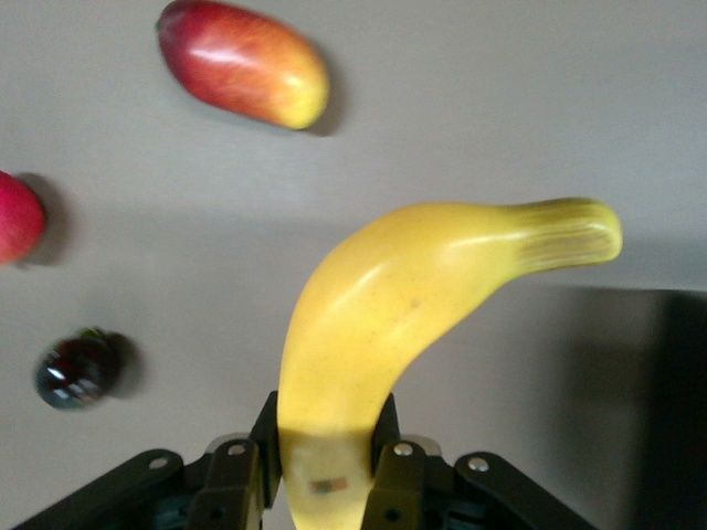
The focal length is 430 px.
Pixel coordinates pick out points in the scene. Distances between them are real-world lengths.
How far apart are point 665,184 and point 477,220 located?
0.758 feet

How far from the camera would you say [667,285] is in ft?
0.914

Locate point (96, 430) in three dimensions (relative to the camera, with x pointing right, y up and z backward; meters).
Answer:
(-0.242, -0.149, -0.394)

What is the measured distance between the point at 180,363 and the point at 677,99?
408 mm

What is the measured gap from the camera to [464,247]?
0.110 metres

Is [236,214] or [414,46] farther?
[236,214]

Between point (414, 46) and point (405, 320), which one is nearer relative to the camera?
point (405, 320)

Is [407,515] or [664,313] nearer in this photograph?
[407,515]

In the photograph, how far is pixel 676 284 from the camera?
0.910ft

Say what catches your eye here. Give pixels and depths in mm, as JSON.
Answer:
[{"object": "red-yellow mango", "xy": [243, 63], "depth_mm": 259}, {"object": "banana", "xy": [409, 286], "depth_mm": 112}, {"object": "smooth red round fruit", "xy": [18, 216], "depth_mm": 331}, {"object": "small dark round fruit", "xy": [74, 369], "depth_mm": 333}]

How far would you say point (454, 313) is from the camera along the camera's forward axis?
0.115 m

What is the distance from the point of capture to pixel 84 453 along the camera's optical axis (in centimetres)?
40.1

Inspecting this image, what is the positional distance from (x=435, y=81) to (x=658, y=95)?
0.138 metres

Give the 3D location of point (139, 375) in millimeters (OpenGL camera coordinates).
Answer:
(-191, -94, -375)

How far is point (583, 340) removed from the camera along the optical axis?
0.968ft

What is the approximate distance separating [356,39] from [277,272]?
0.580ft

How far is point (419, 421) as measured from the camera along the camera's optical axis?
1.079 feet

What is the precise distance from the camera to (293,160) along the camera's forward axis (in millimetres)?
317
